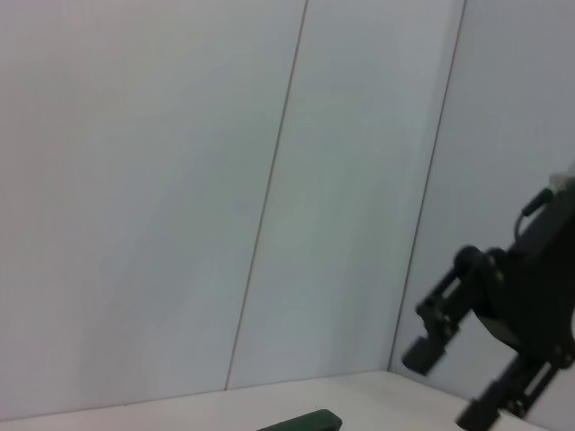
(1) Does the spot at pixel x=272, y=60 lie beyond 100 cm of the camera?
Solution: No.
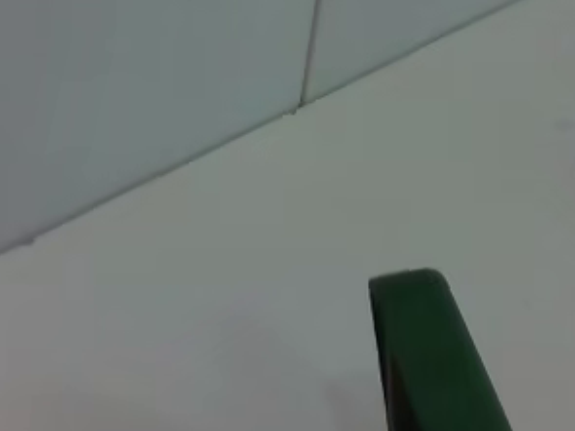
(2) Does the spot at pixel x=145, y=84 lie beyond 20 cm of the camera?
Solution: Yes.
